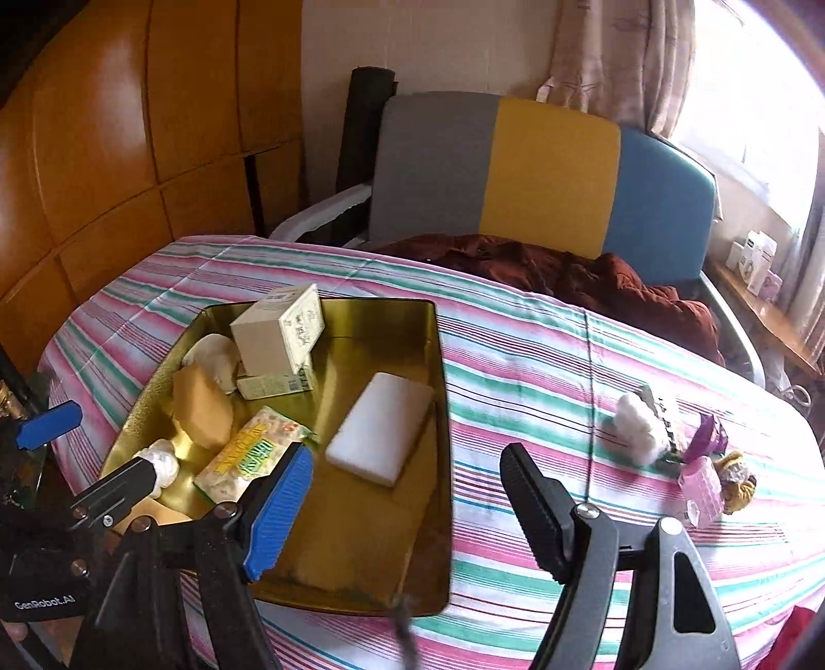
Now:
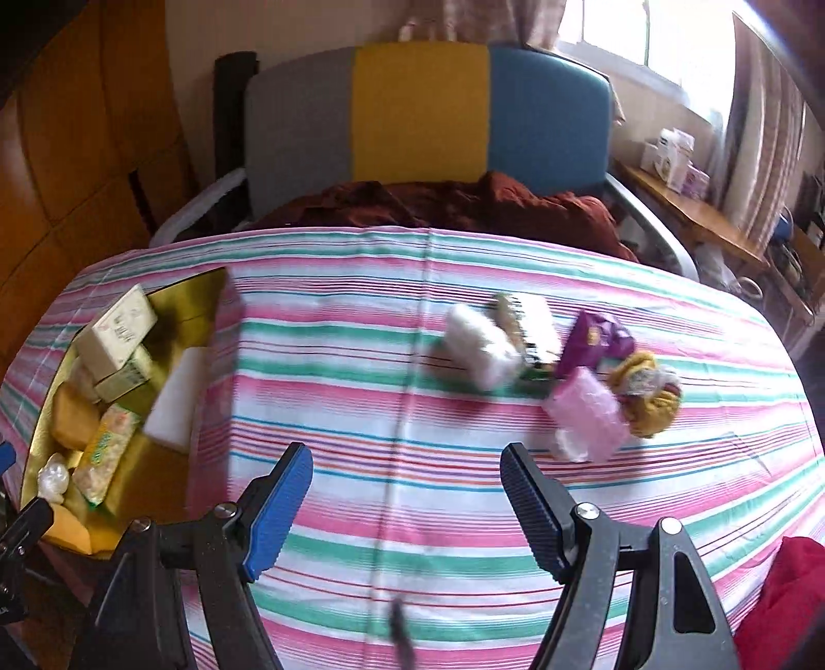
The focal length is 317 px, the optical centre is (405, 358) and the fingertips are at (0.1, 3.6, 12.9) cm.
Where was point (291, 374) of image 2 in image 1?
[496, 426]
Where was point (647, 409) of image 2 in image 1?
[738, 493]
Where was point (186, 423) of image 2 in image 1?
[394, 456]
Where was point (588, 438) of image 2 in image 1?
[700, 510]
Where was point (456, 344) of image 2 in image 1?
[624, 425]
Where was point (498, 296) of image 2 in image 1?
[644, 388]
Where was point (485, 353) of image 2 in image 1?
[650, 437]
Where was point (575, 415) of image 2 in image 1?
[696, 491]
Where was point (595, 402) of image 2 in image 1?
[710, 484]
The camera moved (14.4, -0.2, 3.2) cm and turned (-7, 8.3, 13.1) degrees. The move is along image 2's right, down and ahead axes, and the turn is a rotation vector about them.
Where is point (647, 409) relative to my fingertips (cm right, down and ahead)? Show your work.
Match in image 1: (738, 493)
Lens distortion: too large to triangulate
Depth ≈ 17.7 cm
Right of the camera ≈ 17.5 cm
Down from the camera ≈ 3.7 cm
Offset = (right, down, depth) - fingertips = (17.5, 3.7, 17.7) - (0.1, 3.6, 12.9) = (17.4, 0.1, 4.8) cm
Is that point where the fingertips would close? no
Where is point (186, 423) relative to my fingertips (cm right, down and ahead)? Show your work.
Match in image 1: (394, 456)
Lens distortion: too large to triangulate
Depth ≈ 20.1 cm
Right of the camera ≈ -17.1 cm
Down from the camera ≈ 5.1 cm
Offset = (right, down, depth) - fingertips = (-17.1, 5.1, 20.1) - (0.1, 3.6, 12.9) = (-17.2, 1.5, 7.2) cm
Is that point where the fingertips would close? no
